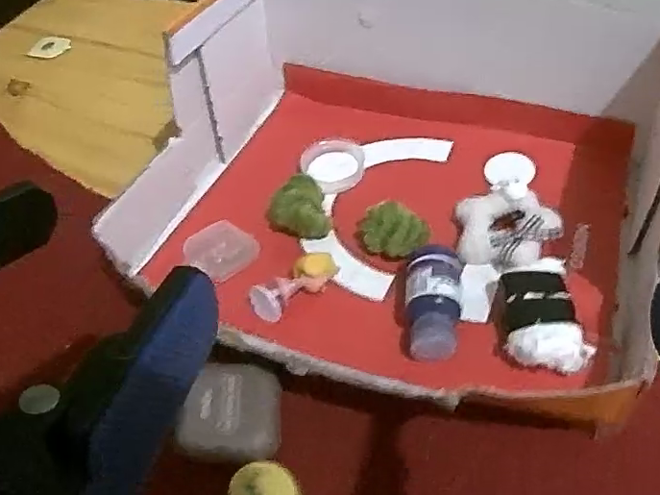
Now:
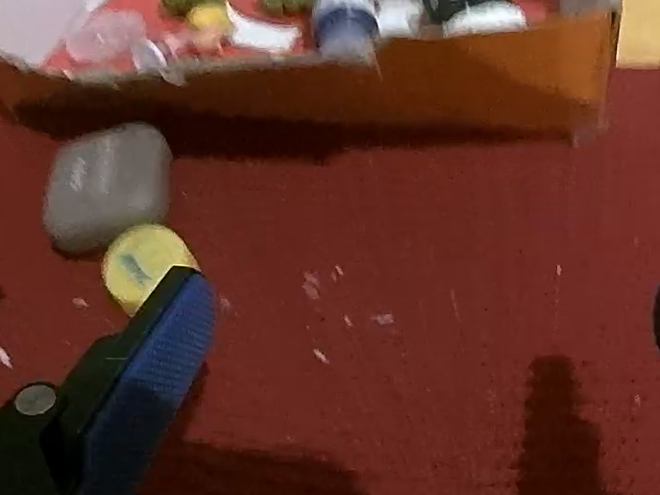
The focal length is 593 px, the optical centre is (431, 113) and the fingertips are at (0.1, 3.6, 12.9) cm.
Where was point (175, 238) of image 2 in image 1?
[286, 476]
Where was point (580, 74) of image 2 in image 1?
[609, 411]
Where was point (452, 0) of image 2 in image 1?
[526, 301]
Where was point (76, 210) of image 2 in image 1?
[205, 437]
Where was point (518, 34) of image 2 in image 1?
[569, 395]
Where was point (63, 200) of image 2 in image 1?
[194, 426]
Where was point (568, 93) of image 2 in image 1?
[597, 418]
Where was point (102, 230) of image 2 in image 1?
[227, 457]
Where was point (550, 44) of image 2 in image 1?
[589, 401]
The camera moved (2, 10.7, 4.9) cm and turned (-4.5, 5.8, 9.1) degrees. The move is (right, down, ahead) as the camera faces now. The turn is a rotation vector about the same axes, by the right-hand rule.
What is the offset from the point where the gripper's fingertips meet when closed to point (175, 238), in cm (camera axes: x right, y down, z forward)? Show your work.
Match in image 1: (286, 476)
Lens distortion: too large to triangulate
Depth by eye ≈ 16.8 cm
Right of the camera ≈ -7.9 cm
Down from the camera ≈ 3.9 cm
From the fingertips = (right, down, depth) − fingertips = (-7.9, 3.9, 16.8) − (0.1, 3.6, 12.9) = (-8.0, 0.3, 3.9) cm
Would closing now pinch that exact spot? no
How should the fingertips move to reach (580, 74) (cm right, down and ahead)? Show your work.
Match in image 1: (609, 411)
Lens distortion: too large to triangulate
Depth by eye ≈ 17.7 cm
Right of the camera ≈ 4.6 cm
Down from the camera ≈ -1.2 cm
From the fingertips = (right, down, depth) − fingertips = (4.6, -1.2, 17.7) − (0.1, 3.6, 12.9) = (4.5, -4.8, 4.8) cm
Would closing now pinch that exact spot? no
